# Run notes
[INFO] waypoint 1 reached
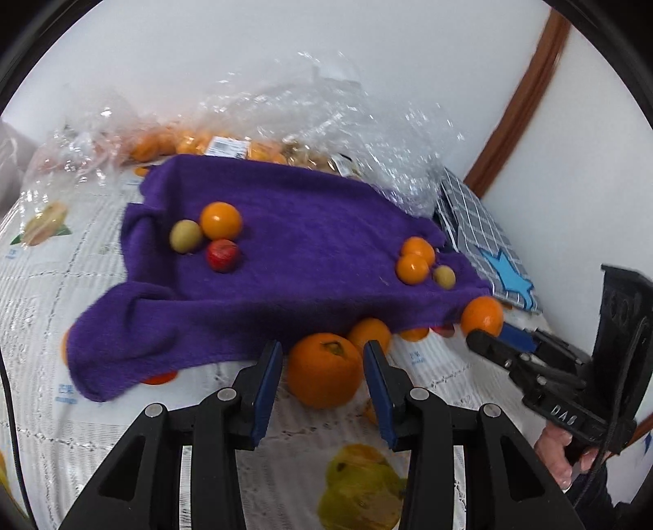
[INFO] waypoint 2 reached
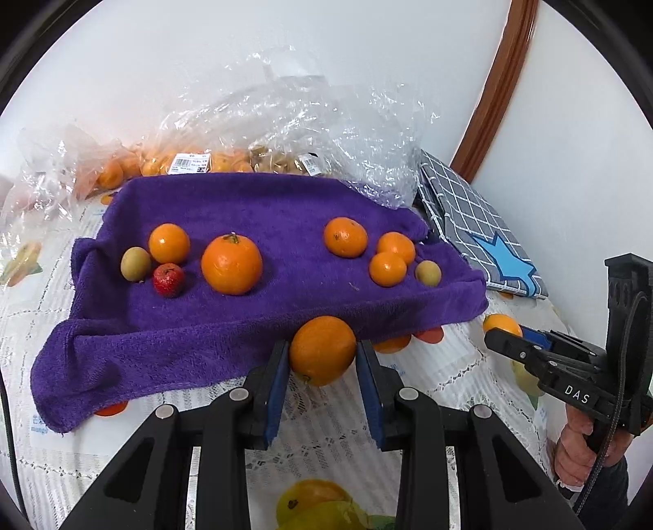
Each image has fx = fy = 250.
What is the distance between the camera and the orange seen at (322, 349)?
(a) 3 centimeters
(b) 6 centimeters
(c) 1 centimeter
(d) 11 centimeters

d

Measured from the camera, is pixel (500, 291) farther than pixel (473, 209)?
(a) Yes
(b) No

b

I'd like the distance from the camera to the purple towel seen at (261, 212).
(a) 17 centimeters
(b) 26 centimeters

b

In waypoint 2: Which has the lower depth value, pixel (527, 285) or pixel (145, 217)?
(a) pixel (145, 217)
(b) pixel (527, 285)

a

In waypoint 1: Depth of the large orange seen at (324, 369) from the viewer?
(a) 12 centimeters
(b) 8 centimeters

a

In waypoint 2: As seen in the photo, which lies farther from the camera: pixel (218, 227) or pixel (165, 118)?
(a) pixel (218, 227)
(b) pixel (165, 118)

b

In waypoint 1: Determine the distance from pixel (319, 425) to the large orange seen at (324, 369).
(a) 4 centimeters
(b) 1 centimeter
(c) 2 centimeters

a

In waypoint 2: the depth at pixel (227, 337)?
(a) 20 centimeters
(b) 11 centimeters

b

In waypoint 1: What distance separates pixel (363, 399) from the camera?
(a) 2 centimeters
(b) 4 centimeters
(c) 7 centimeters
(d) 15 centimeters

d

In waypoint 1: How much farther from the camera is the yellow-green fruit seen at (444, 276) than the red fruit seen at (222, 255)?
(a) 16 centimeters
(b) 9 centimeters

b

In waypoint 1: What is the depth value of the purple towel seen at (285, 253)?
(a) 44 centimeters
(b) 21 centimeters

b

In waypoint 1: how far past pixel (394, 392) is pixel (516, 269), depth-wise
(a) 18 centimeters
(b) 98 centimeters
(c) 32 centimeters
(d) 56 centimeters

c

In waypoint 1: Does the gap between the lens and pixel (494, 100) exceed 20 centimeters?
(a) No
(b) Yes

b

